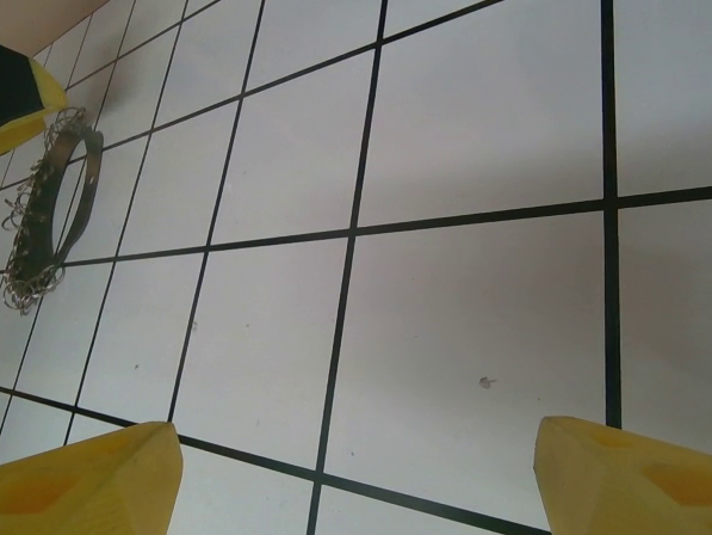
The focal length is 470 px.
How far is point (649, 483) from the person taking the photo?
0.216 feet

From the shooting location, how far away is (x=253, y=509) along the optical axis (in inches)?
7.55

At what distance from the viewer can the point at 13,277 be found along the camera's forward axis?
414mm

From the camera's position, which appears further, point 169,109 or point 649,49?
point 169,109

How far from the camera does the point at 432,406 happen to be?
0.533 feet

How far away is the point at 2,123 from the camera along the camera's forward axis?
301 mm

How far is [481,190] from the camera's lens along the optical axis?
0.177 m

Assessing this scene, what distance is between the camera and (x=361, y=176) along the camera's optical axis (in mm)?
213

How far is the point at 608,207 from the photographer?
0.150 m

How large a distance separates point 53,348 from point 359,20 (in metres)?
0.302

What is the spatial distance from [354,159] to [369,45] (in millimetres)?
64

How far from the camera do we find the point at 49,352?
13.13 inches

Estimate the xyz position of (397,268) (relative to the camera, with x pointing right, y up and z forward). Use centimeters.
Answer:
(1.6, 0.0, 18.8)

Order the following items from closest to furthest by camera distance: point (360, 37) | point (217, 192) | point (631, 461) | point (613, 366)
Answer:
1. point (631, 461)
2. point (613, 366)
3. point (360, 37)
4. point (217, 192)

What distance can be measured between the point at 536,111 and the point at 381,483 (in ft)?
0.476

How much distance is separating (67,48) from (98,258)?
0.342 meters

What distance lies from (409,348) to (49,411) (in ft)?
0.889

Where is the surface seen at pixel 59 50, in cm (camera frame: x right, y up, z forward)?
(-35.1, 25.6, 54.6)

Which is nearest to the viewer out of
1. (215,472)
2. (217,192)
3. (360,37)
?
(215,472)

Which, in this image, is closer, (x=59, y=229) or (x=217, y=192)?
(x=217, y=192)

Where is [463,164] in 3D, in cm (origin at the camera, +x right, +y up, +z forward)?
(4.2, 4.0, 18.5)

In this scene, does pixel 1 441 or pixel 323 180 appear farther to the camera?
pixel 1 441

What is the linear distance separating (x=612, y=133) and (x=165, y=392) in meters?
0.234
